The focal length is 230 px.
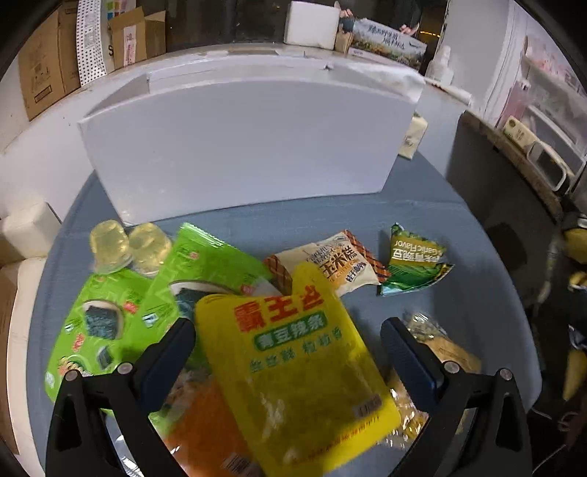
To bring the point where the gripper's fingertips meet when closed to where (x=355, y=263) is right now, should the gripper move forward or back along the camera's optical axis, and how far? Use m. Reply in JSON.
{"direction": "forward", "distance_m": 0.032}

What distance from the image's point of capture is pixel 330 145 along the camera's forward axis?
0.17m

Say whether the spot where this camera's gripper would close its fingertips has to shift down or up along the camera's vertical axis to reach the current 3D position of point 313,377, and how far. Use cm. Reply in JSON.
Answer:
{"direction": "down", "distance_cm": 2.6}

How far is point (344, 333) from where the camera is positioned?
0.358 feet

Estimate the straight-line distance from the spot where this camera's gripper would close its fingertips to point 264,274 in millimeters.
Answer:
38

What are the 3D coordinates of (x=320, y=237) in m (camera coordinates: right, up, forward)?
(0.027, 0.014, 0.195)

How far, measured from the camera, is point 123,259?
0.15 m

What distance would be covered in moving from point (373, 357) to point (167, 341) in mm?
131

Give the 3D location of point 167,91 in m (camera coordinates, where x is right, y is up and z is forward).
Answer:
(-0.078, 0.103, 0.100)

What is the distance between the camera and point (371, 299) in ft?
0.54

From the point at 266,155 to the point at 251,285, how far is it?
0.10 meters

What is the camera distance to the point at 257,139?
0.504 feet

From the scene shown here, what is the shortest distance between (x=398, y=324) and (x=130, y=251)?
190 mm

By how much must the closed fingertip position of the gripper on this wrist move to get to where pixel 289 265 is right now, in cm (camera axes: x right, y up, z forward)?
(0.0, 2.7, 2.7)

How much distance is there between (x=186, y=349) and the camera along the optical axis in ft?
0.30

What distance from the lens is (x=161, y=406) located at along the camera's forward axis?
6.2 centimetres

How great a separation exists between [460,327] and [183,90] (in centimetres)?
28.7

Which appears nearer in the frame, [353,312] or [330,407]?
[330,407]

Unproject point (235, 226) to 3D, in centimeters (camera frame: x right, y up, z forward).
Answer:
(-4.7, 2.4, 19.3)

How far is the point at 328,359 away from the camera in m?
0.10

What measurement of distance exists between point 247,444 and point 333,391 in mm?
54

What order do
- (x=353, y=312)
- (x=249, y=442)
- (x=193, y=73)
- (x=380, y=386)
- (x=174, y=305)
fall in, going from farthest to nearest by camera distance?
(x=193, y=73) → (x=353, y=312) → (x=174, y=305) → (x=380, y=386) → (x=249, y=442)

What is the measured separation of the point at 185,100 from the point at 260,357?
0.521 ft

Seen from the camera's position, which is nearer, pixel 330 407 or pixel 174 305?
pixel 330 407

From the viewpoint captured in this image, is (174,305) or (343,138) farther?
(343,138)

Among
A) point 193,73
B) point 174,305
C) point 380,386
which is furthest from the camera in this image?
point 193,73

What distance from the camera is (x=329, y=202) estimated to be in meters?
0.22
